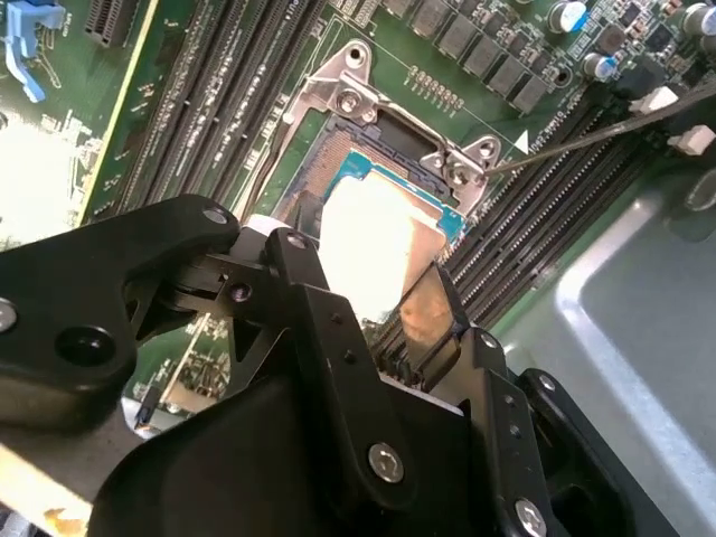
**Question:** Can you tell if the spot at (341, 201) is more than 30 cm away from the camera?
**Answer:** no

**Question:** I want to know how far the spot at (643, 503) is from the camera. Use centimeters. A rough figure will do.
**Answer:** Close to 9 cm.

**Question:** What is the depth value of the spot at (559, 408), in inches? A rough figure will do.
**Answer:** 4 in from the camera.

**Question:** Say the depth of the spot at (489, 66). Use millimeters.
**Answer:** About 139 mm.

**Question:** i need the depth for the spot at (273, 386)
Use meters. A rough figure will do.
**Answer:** Roughly 0.08 m from the viewpoint.

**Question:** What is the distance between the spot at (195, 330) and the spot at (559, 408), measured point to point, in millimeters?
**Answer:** About 150 mm, straight-line.

